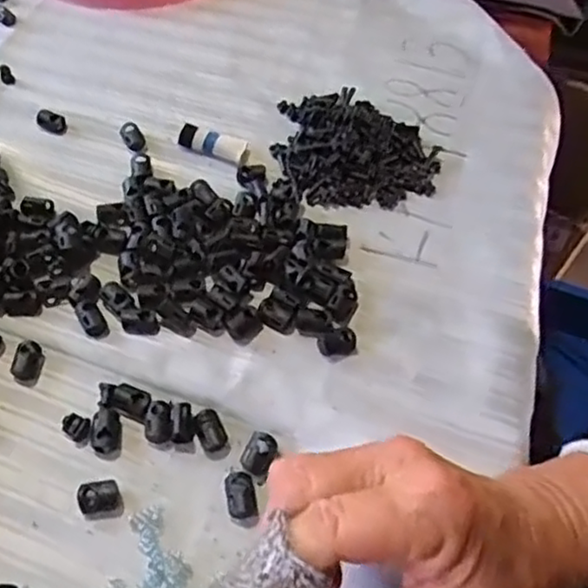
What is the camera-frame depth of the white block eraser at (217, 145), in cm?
45.3
